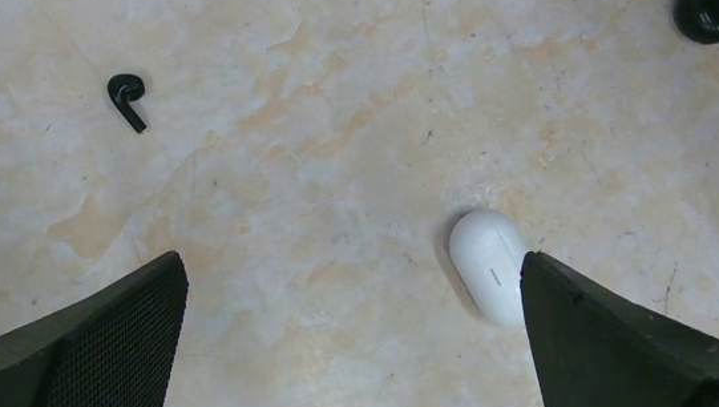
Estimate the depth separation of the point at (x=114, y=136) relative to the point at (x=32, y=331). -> 0.21 m.
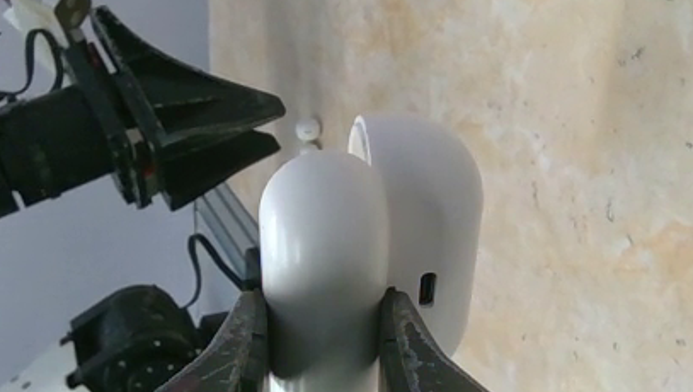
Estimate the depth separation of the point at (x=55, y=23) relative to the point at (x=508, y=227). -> 0.13 m.
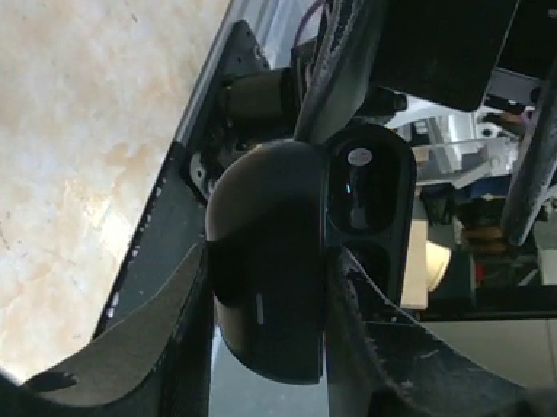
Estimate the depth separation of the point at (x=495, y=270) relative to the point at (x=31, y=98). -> 3.99 m.
